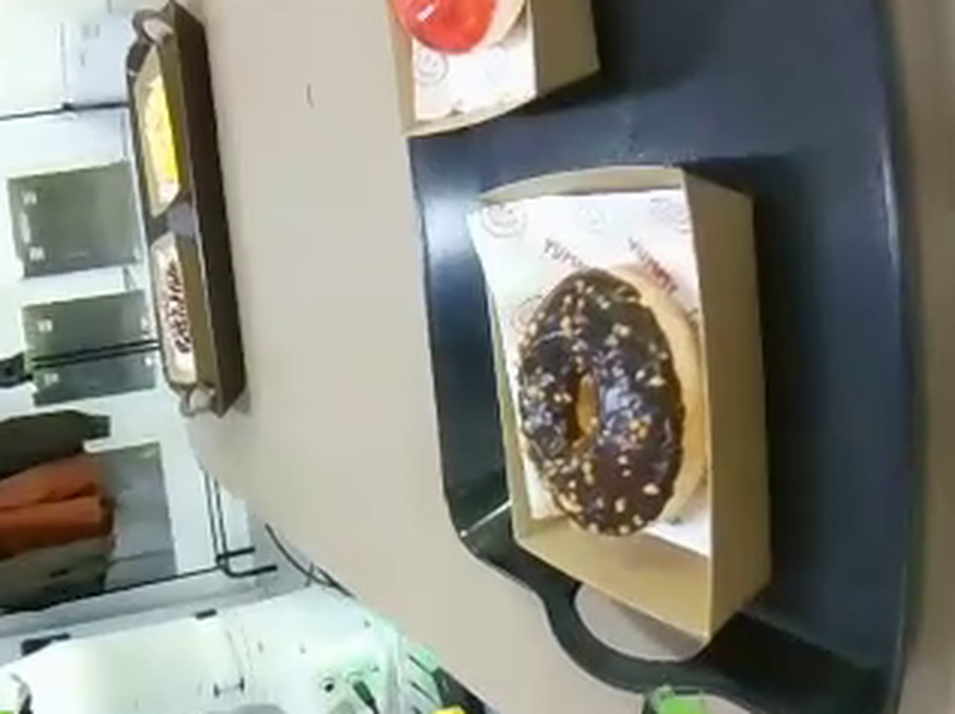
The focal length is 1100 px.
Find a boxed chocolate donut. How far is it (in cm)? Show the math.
Position in the image: (619, 269)
Opposite edges: (606, 169), (637, 608)
Apparent size = √((637 − 606)² + (608 − 169)²) = 440 px
True size ≈ 15.0 cm
Depth = focal length × true size ÷ apparent size = 1100 × 15.0 ÷ 440 = 37.5 cm
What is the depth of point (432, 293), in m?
0.532
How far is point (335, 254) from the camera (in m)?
0.705
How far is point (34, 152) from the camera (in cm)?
435.6
